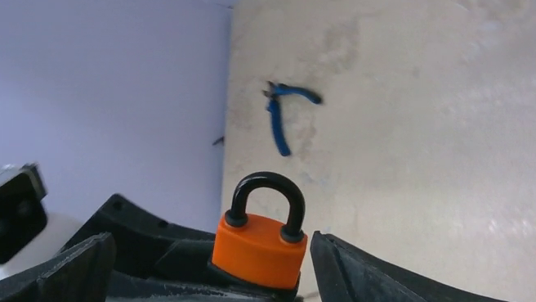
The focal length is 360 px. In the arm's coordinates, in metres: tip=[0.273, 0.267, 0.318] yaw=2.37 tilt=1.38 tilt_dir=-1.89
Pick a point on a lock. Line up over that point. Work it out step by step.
Lock: pixel (261, 244)
Spot straight below the gripper: (281, 236)
Error right in the image ≈ -0.001 m
Error up in the image ≈ -0.004 m
Image right, in the arm's axes = (cos(yaw), sin(yaw)) = (cos(2.37), sin(2.37)) = (-0.717, 0.697)
Image up, in the arm's axes = (-sin(yaw), cos(yaw)) = (-0.697, -0.717)
Move = error right × image right + error up × image up = -0.001 × (-0.717, 0.697) + (-0.004) × (-0.697, -0.717) = (0.004, 0.002) m
Target = tip + move = (0.273, 0.267) + (0.004, 0.002) = (0.277, 0.269) m
Distance to move = √(0.004² + 0.002²) = 0.004 m
Lined up before moving (within 0.02 m)? 0.004 < 0.02, so yes
